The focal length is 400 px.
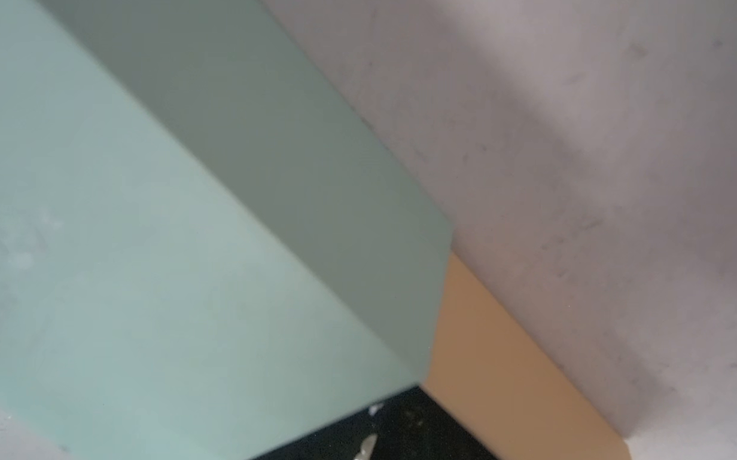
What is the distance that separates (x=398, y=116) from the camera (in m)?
0.072

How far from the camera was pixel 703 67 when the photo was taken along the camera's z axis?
0.058 metres

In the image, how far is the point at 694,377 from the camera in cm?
8.8

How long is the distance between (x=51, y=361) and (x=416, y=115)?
8.1 cm

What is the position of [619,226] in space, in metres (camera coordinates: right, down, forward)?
(0.046, -0.001, 0.074)

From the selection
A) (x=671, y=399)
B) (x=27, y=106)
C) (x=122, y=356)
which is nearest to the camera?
(x=27, y=106)

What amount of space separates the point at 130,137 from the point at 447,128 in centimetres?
5.0

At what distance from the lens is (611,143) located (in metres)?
0.066

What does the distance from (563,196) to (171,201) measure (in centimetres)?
6.5

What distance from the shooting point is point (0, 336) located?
7.9cm

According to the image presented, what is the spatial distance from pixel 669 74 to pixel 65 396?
4.82 inches

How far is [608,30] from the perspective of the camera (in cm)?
5.8

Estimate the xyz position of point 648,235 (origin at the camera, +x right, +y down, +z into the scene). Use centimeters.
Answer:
(5.1, 0.1, 7.4)

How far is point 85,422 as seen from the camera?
0.290 feet

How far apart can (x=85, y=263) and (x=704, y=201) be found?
0.101 m

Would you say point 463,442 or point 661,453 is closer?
point 463,442

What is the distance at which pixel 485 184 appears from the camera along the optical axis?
2.98 inches

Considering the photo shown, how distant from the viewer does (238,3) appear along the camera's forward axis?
0.064m

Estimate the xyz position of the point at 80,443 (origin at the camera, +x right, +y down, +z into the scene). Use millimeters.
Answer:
(-63, 43, 93)

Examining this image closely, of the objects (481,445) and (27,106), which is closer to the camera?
(27,106)

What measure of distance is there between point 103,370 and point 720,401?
126 mm

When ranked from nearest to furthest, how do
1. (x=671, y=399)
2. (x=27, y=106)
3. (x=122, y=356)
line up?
1. (x=27, y=106)
2. (x=122, y=356)
3. (x=671, y=399)

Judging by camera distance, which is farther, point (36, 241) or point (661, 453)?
point (661, 453)
